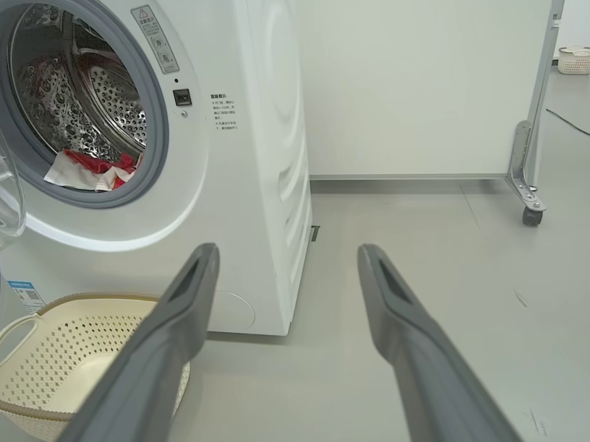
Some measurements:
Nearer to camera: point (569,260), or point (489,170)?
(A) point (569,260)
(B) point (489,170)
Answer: A
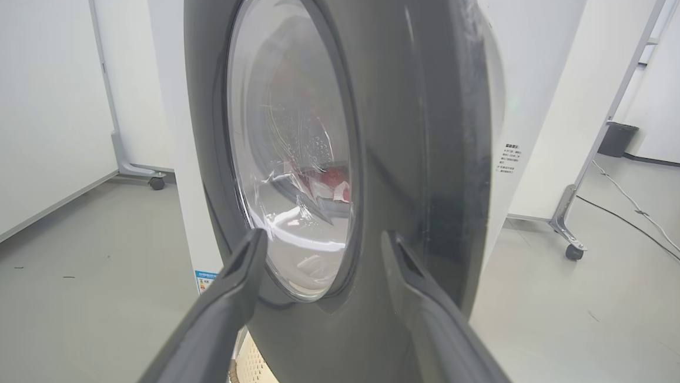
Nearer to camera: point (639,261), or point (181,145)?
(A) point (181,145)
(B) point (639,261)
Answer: A
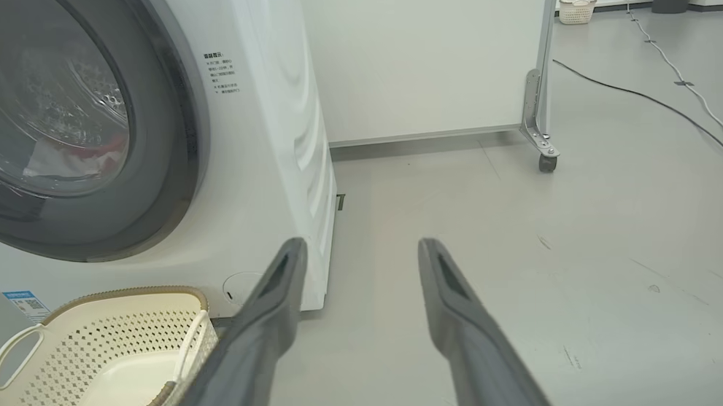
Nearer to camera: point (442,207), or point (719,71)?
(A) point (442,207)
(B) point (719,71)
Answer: A
